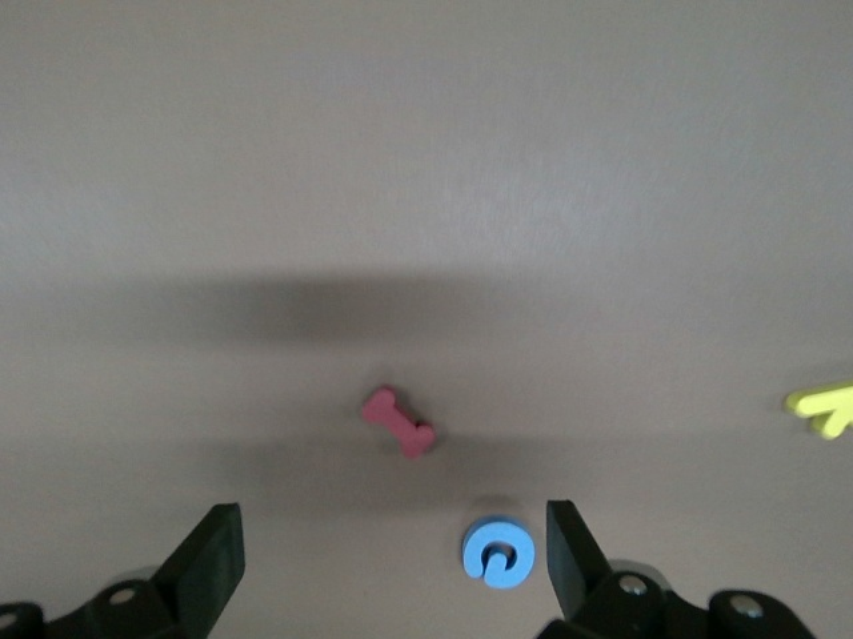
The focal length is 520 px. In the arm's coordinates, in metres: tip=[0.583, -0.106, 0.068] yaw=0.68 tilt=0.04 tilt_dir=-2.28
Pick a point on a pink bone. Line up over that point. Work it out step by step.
Pink bone: pixel (399, 424)
Going straight down, the gripper lands at: (408, 440)
Gap right in the picture ~ -0.004 m
Gap up in the picture ~ 0.007 m
Picture right, in the arm's axes = (cos(yaw), sin(yaw)) = (cos(0.68), sin(0.68)) = (0.778, 0.629)
Picture up, in the arm's axes = (-sin(yaw), cos(yaw)) = (-0.629, 0.778)
Move = gap right * picture right + gap up * picture up = -0.004 * (0.778, 0.629) + 0.007 * (-0.629, 0.778) = (-0.008, 0.003) m
New position = tip + move = (0.583, -0.106) + (-0.008, 0.003) = (0.575, -0.103) m
Length of the move = sqrt((-0.008)**2 + 0.003**2) = 0.009 m
Lined up before the move (within 0.02 m)? 0.009 < 0.02, so yes
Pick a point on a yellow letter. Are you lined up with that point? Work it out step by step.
Yellow letter: pixel (827, 406)
Going straight down, the gripper lands at: (408, 440)
Gap right in the picture ~ 0.181 m
Gap up in the picture ~ 0.013 m
Picture right, in the arm's axes = (cos(yaw), sin(yaw)) = (cos(0.68), sin(0.68)) = (0.778, 0.629)
Picture up, in the arm's axes = (-sin(yaw), cos(yaw)) = (-0.629, 0.778)
Move = gap right * picture right + gap up * picture up = 0.181 * (0.778, 0.629) + 0.013 * (-0.629, 0.778) = (0.133, 0.124) m
New position = tip + move = (0.583, -0.106) + (0.133, 0.124) = (0.716, 0.018) m
Length of the move = sqrt(0.133**2 + 0.124**2) = 0.182 m
Lined up (within 0.02 m)? 0.182 >= 0.02, so no
